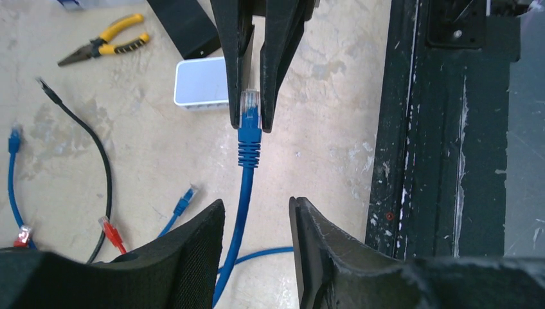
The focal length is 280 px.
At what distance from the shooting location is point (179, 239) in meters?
0.090

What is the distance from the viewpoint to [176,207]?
1.161 feet

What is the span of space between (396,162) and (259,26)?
0.911 ft

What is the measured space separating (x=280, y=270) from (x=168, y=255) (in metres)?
0.288

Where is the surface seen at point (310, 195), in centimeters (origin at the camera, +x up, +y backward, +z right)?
(-4.9, -35.3, 4.3)

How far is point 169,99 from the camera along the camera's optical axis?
0.413 metres

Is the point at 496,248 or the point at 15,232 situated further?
the point at 15,232

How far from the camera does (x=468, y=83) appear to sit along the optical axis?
34.9cm

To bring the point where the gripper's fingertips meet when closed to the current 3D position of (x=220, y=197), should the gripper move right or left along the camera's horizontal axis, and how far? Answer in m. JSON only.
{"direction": "left", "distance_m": 0.067}

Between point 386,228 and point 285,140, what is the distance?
0.553ft

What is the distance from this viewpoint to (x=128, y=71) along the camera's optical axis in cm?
43.5

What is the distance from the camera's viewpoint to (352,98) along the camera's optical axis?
0.375m

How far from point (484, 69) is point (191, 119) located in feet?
1.307

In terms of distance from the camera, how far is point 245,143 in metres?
0.154

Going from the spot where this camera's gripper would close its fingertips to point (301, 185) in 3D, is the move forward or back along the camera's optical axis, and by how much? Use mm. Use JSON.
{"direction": "forward", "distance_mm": 209}

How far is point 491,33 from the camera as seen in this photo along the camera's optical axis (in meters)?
0.358

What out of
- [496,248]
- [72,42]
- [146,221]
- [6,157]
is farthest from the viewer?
[72,42]

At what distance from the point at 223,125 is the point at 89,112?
22.3 cm

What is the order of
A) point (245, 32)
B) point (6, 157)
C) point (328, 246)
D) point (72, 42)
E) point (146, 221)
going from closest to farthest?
point (328, 246)
point (245, 32)
point (146, 221)
point (6, 157)
point (72, 42)

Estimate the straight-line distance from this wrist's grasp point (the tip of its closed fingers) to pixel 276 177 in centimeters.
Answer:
21.6

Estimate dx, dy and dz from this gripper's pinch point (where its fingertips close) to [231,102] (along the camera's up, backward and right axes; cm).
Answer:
(5.6, -1.1, -1.8)

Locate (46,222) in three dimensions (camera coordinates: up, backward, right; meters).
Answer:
(-0.095, -0.395, -0.333)

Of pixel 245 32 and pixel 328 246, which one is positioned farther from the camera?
pixel 245 32

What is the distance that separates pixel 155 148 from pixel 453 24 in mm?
443

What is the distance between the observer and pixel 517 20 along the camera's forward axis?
1.175 feet

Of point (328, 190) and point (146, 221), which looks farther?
point (146, 221)

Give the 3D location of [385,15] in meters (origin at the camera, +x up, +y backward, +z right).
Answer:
(0.204, -0.396, 0.157)
